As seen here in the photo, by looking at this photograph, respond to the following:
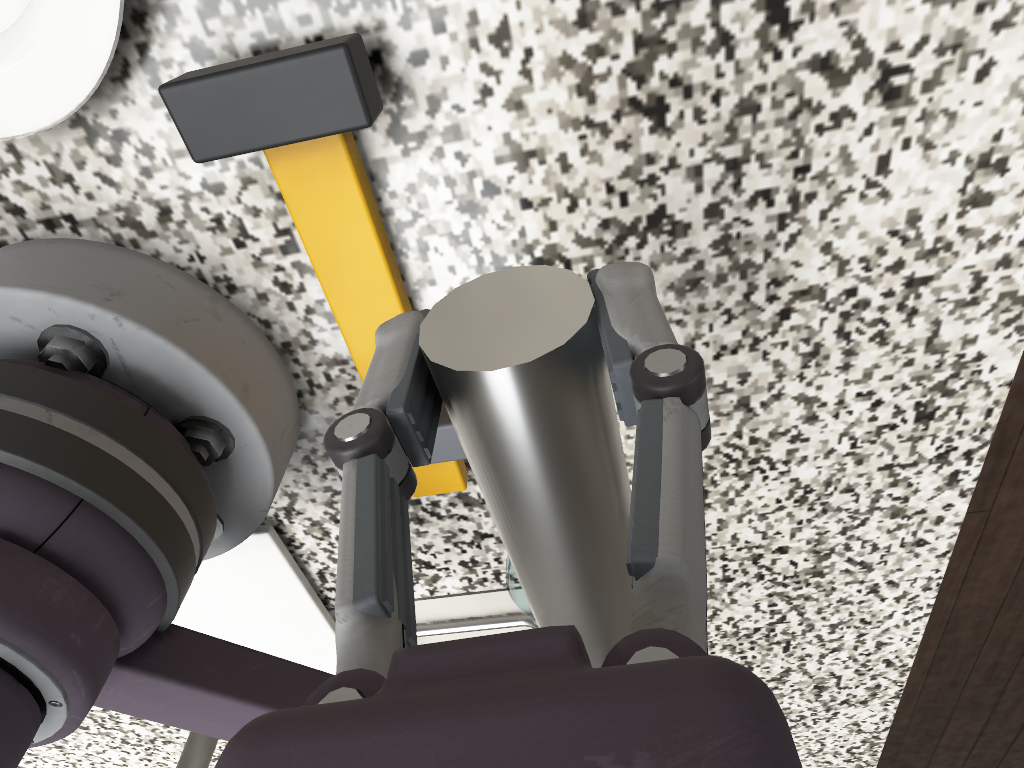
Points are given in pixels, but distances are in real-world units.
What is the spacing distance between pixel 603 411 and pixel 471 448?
0.094 ft

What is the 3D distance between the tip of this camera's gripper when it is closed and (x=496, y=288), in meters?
0.015

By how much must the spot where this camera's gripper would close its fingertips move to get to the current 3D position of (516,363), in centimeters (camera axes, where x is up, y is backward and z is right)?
(-0.2, 1.9, 0.0)

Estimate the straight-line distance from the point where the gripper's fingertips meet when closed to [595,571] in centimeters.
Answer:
5.9

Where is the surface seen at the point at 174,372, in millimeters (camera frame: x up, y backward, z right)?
(5, -256, -138)

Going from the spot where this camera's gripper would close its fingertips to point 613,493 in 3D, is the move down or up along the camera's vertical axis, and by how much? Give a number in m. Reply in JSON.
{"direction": "down", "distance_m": 0.031}

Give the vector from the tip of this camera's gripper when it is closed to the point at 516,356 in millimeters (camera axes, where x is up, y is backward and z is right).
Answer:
(-1, 17, 0)

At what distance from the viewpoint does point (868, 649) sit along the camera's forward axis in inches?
18.17

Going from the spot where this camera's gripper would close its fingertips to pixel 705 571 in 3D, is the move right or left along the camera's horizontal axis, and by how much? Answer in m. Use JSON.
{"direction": "right", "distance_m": 0.023}

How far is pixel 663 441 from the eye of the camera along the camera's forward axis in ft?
0.291

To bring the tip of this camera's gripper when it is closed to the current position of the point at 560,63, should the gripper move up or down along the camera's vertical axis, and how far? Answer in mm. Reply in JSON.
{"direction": "up", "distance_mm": 111}

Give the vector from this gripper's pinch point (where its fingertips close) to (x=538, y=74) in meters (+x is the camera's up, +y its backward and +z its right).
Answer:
(0.108, -0.100, 0.009)

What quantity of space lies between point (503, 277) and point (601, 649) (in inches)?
4.26

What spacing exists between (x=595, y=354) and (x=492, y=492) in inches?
1.59

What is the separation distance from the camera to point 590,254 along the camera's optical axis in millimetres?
272

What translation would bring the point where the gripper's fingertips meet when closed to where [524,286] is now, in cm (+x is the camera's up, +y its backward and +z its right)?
(1.5, 0.0, 0.2)

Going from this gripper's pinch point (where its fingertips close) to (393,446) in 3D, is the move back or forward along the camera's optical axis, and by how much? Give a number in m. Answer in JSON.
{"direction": "back", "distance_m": 0.018}

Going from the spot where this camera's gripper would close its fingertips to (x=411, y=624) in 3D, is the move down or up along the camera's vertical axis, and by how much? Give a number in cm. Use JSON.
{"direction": "down", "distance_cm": 4.0}

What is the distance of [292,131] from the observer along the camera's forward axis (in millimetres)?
210

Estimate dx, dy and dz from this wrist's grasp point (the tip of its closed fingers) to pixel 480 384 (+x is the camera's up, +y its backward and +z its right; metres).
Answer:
(-0.006, 0.016, -0.007)
